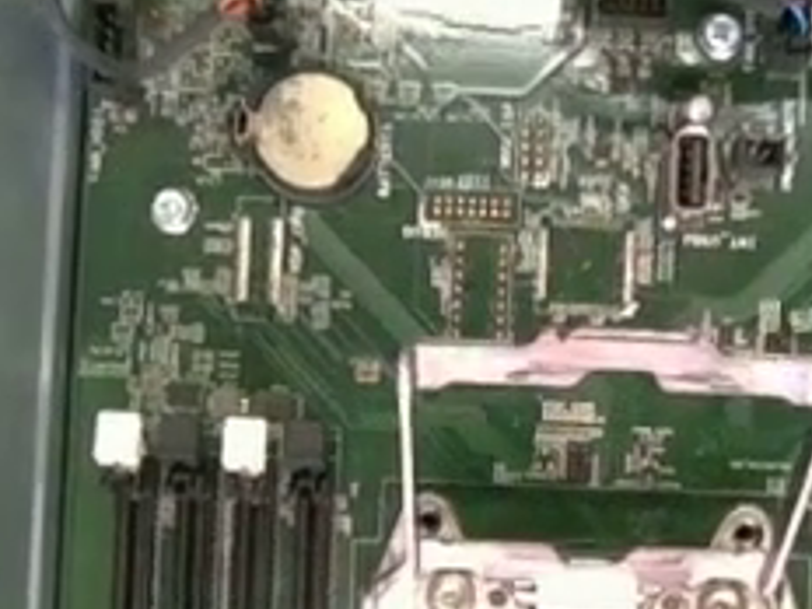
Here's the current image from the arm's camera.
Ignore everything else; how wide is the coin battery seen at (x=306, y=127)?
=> 2.3 centimetres.
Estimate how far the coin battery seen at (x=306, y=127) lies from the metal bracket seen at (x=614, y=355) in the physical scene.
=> 6.6 centimetres.
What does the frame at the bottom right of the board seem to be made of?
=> It seems to be made of shiny metal.
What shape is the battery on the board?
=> It is round and flat, like a coin.
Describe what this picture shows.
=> It shows a close view of a green computer motherboard with a coin battery, memory slots with white and black ends, and a metal processor socket frame.
